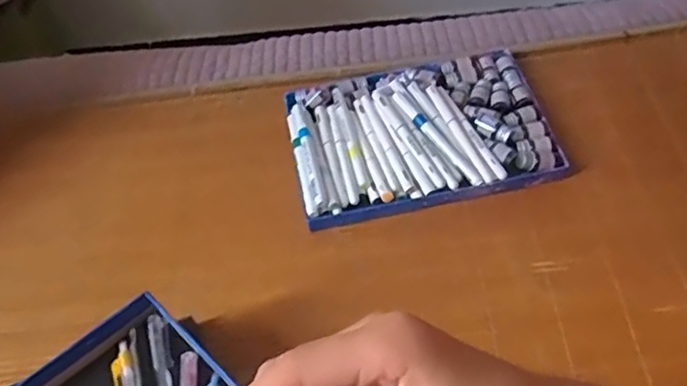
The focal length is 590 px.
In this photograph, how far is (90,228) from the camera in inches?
24.99

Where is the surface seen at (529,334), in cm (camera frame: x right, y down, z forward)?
(16.2, 12.4, 49.5)

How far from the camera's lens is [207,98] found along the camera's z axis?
0.736m

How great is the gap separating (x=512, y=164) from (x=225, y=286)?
31.2 centimetres

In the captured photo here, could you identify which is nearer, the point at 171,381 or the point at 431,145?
the point at 171,381

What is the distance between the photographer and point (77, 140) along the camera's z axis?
720 mm

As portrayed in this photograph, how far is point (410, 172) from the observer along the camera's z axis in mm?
608

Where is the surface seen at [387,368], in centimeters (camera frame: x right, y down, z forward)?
(1.3, 5.3, 17.4)

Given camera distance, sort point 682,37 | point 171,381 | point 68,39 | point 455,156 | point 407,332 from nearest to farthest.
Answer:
point 407,332 < point 171,381 < point 455,156 < point 682,37 < point 68,39

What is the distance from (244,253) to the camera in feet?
1.937

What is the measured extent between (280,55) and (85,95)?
0.822 ft

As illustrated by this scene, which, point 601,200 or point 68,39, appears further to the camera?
point 68,39

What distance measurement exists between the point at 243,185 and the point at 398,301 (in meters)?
0.218

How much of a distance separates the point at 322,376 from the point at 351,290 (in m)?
0.375

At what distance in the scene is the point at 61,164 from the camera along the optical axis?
0.699 m

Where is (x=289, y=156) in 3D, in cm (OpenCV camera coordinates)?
(-5.7, -3.9, 64.8)

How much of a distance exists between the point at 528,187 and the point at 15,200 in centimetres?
55.4

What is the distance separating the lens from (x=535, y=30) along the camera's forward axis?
2.481 feet

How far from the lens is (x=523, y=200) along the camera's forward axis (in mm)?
594

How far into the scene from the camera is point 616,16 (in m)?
0.742

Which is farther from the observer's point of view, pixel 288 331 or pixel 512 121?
pixel 512 121

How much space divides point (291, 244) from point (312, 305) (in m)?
0.074

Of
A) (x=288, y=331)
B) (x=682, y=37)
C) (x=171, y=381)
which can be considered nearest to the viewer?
(x=171, y=381)
